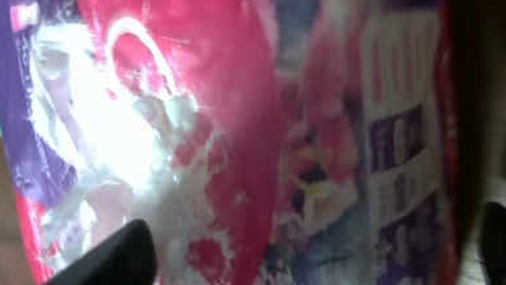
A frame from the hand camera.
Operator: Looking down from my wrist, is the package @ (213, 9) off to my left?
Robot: Yes.
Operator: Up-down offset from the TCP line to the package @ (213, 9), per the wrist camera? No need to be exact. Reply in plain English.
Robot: In end-effector coordinates, the vertical delta from the gripper's pointing axis to the package @ (213, 9) is 2 inches up.
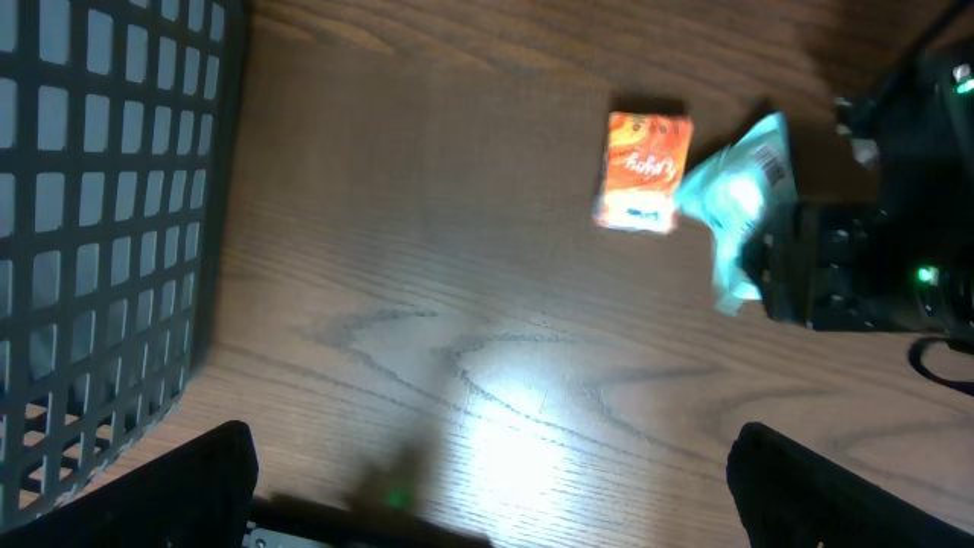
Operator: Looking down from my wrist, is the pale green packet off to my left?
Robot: No.
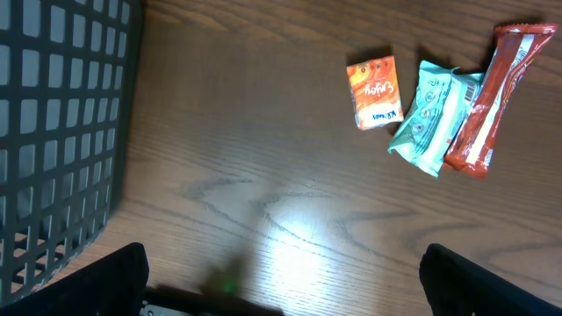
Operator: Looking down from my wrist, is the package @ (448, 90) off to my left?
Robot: No.
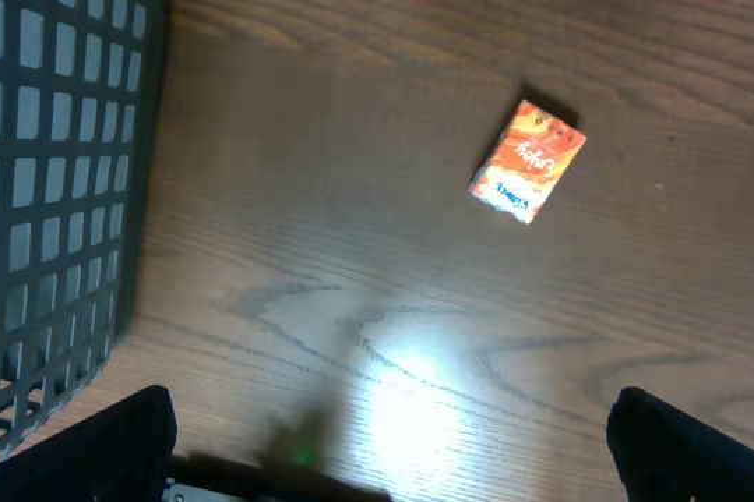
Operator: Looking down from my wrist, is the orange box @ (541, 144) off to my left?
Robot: No.
